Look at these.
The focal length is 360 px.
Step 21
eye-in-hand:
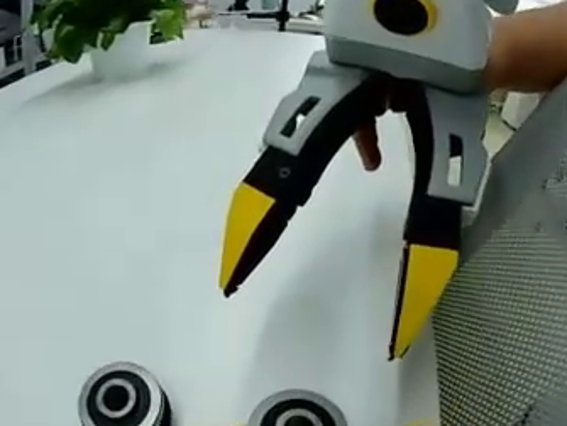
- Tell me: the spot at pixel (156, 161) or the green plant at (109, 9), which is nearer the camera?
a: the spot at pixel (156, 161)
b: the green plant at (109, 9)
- a
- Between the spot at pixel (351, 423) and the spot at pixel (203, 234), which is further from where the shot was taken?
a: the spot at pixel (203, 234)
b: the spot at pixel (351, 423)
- a
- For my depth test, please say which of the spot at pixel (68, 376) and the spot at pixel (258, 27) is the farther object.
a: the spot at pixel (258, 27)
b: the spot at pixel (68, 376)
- a
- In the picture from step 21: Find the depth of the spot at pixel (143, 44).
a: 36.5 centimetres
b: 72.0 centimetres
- b
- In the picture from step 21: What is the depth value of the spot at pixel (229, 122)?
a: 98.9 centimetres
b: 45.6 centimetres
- b
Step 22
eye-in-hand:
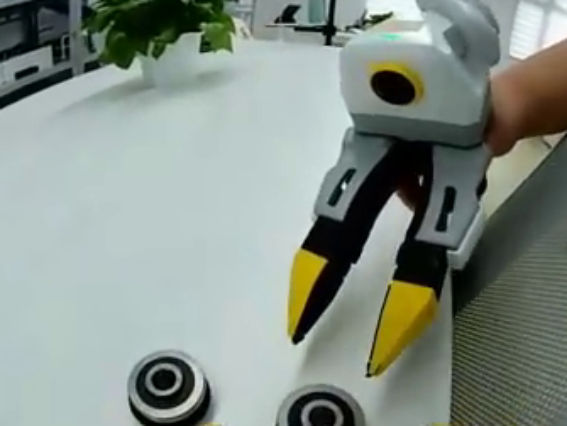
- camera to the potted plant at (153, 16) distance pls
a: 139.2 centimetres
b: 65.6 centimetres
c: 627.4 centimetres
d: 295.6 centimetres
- b
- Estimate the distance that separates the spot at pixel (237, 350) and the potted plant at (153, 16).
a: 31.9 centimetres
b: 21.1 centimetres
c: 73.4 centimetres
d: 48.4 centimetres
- c
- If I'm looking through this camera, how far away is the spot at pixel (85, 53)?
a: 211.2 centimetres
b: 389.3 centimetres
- a
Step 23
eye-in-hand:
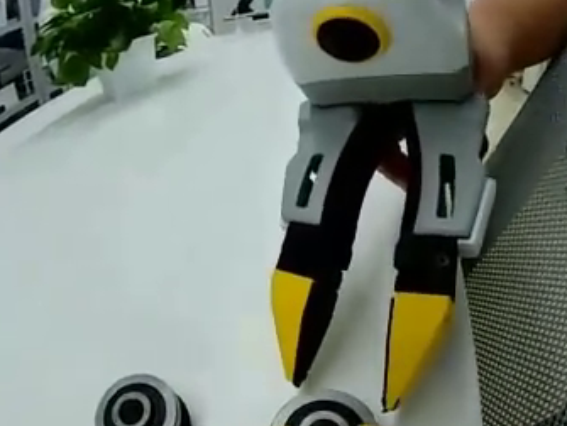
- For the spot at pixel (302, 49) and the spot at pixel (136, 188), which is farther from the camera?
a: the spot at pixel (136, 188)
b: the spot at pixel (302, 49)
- a
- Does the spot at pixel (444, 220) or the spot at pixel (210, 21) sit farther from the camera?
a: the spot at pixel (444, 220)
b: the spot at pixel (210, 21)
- b
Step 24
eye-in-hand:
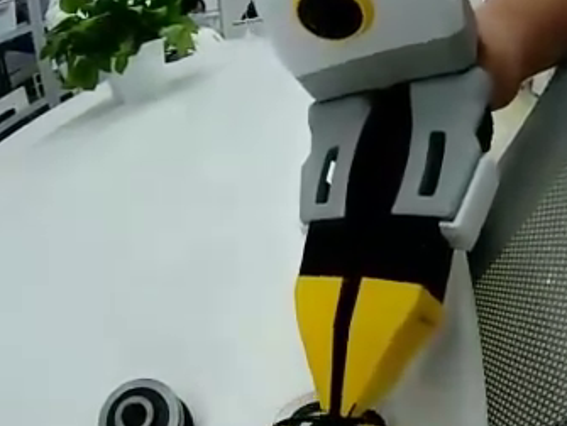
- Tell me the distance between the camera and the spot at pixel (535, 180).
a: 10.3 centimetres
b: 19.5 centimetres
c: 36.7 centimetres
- b
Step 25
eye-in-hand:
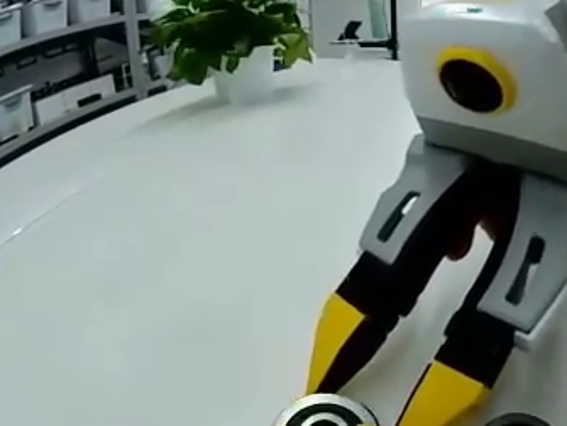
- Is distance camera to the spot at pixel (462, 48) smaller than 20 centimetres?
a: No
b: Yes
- b
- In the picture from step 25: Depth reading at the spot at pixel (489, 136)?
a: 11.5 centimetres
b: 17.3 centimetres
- a
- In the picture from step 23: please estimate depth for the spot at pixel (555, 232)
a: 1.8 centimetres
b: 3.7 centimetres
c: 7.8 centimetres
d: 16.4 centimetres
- d
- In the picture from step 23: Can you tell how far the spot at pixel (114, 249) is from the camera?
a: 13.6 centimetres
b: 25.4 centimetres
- b
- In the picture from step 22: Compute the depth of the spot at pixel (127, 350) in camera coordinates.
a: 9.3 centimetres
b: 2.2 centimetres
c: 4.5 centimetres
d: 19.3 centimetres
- d
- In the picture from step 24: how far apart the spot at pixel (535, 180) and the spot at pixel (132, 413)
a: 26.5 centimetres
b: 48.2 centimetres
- a
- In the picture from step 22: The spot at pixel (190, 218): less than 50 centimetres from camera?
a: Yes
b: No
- a
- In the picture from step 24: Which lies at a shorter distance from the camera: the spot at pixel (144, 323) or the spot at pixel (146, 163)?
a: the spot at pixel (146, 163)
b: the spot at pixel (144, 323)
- b
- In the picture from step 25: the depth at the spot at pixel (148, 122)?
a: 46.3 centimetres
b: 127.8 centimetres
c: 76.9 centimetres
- c
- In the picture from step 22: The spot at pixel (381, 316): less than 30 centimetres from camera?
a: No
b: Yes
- b
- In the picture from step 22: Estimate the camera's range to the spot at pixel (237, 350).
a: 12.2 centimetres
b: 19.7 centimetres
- b
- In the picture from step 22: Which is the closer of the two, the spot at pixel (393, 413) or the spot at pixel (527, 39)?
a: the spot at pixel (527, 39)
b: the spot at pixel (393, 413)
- b
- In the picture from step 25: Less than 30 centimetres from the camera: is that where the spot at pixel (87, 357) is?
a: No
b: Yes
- b
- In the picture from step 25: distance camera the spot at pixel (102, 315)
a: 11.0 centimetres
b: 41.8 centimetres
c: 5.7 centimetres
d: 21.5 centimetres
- d
